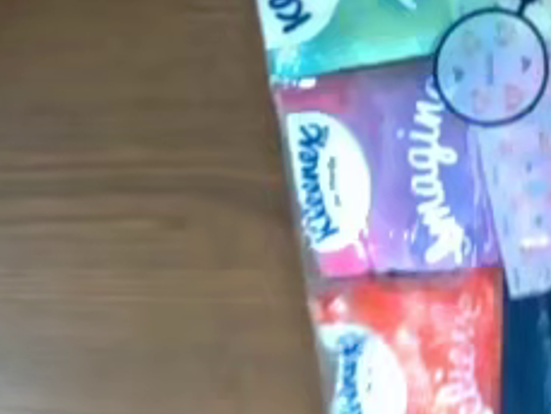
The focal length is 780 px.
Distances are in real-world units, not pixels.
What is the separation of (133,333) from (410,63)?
15.2 centimetres

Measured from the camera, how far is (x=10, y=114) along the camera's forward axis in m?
0.289

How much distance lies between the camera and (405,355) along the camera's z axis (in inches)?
7.79

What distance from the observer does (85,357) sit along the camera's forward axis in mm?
292

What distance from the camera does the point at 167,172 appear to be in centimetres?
27.4

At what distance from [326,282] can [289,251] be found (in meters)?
0.062

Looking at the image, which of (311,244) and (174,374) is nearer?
(311,244)

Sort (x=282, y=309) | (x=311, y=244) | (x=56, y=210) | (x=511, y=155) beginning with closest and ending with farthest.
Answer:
(x=511, y=155)
(x=311, y=244)
(x=282, y=309)
(x=56, y=210)

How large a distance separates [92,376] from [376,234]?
5.72 inches

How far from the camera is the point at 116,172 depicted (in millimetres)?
279

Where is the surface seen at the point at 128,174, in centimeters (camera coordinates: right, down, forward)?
(-5.1, -1.1, 27.8)

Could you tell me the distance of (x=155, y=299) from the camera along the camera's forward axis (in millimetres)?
281

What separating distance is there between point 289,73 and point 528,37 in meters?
0.059

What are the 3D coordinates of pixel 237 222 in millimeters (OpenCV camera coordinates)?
(-13, 6, 268)

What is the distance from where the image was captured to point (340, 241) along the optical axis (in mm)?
199

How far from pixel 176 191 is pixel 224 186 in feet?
0.058

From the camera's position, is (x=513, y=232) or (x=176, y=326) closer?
(x=513, y=232)

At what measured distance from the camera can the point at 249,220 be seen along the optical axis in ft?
0.874

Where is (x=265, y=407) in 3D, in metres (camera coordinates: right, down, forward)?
(-0.003, 0.071, 0.273)

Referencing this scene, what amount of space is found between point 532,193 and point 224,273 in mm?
122

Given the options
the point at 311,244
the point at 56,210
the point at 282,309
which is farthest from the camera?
the point at 56,210

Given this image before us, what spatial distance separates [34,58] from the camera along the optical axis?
0.284 meters

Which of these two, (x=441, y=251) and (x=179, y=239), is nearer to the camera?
(x=441, y=251)
